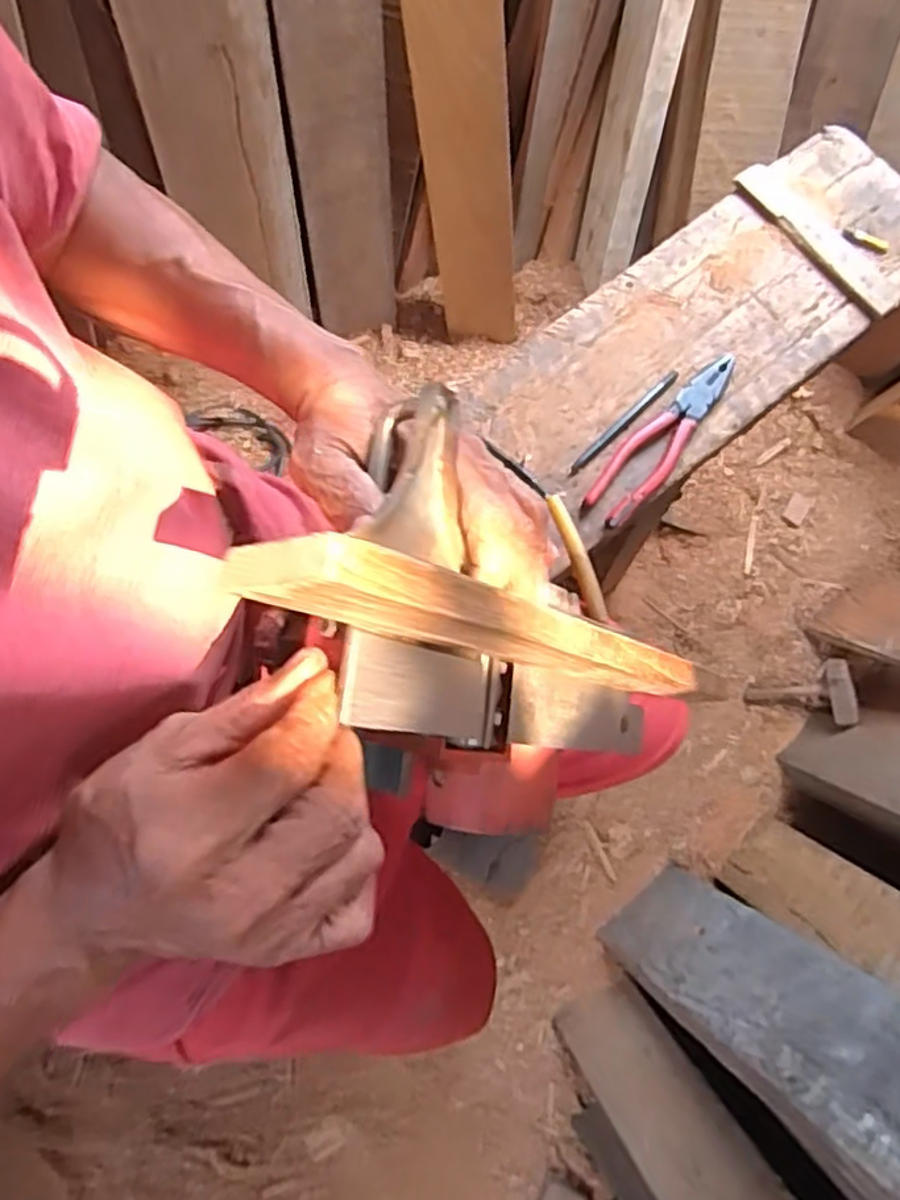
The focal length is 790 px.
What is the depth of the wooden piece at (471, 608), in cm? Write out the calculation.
Edge pixels: (227, 555), (724, 691)
Physical size across the view ≈ 23.0 cm
Apparent size = √((724 − 227)² + (691 − 555)²) = 515 px
Distance = focal length × physical size / apparent size = 790 × 23.0 / 515 = 35.3 cm
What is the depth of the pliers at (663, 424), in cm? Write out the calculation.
Edge pixels: (735, 358), (603, 524)
Physical size across the view ≈ 18.5 cm
Apparent size = √((735 − 603)² + (524 − 358)²) = 212 px
Distance = focal length × physical size / apparent size = 790 × 18.5 / 212 = 68.9 cm
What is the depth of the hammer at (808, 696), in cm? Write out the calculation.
Edge pixels: (744, 689), (860, 719)
Physical size across the view ≈ 17.4 cm
Apparent size = √((860 − 744)² + (719 − 689)²) = 120 px
Distance = focal length × physical size / apparent size = 790 × 17.4 / 120 = 114.5 cm
